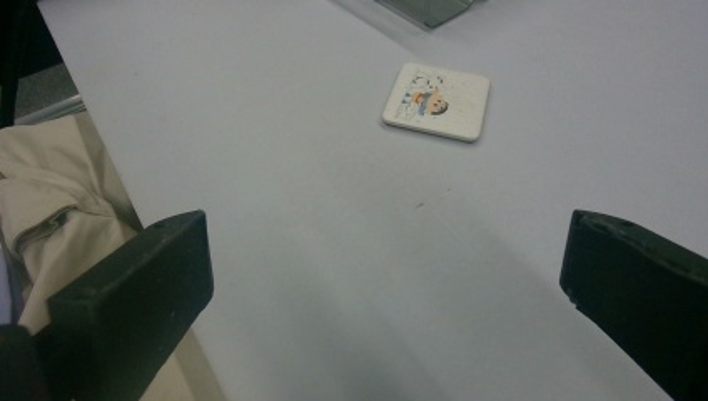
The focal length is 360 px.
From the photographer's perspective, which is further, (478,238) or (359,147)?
(359,147)

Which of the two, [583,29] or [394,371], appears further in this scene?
[583,29]

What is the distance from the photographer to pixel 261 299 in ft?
0.536

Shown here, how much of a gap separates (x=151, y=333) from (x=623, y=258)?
94 mm

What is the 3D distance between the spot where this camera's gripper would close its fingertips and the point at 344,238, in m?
0.068

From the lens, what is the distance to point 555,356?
0.480ft

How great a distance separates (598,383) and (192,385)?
161mm

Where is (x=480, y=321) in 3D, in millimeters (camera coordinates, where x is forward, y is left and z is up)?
(155, -55, -52)

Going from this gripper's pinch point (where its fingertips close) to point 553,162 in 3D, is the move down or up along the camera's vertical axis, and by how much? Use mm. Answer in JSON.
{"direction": "up", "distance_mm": 29}

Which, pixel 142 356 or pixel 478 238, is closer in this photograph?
pixel 142 356

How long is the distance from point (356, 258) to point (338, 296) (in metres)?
0.020

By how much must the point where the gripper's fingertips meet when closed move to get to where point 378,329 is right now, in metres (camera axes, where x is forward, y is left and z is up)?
(0.042, -0.002, -0.047)

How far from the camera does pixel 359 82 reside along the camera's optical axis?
24.2 cm

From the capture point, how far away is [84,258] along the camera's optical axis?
209mm

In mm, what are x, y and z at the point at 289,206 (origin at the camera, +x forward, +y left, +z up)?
(190, 33, -3)

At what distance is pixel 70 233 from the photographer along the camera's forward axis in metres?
0.210

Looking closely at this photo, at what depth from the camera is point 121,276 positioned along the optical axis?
61mm

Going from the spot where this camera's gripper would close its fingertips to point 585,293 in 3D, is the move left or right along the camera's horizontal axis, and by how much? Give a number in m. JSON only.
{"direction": "right", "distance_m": 0.045}

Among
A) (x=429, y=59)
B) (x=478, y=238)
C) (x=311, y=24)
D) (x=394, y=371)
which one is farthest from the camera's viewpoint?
(x=311, y=24)

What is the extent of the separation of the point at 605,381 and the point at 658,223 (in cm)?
8.7

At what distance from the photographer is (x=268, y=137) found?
8.55 inches

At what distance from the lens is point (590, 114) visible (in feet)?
0.715

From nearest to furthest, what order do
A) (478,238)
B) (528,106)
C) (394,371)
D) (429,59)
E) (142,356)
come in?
(142,356)
(394,371)
(478,238)
(528,106)
(429,59)

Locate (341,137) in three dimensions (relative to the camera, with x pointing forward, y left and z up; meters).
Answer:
(0.215, 0.006, 0.037)

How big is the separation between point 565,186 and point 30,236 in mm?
302

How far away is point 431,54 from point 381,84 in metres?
0.048

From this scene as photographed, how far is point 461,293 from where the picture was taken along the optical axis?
0.531 feet
